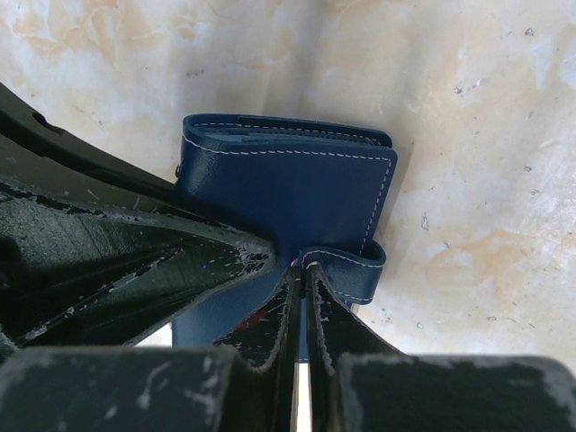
Give the depth of pixel (443, 117) relative to the camera.
A: 8.0 cm
B: 22.6 cm
C: 13.4 cm
Answer:
C
Give the depth of pixel (526, 281) relative to the camera.
A: 24.9 cm
B: 79.1 cm
C: 13.9 cm
D: 44.3 cm
Answer:
C
Give the depth of pixel (310, 56) relative to the camera.
A: 14.6 cm
B: 96.7 cm
C: 27.5 cm
D: 51.5 cm
Answer:
A
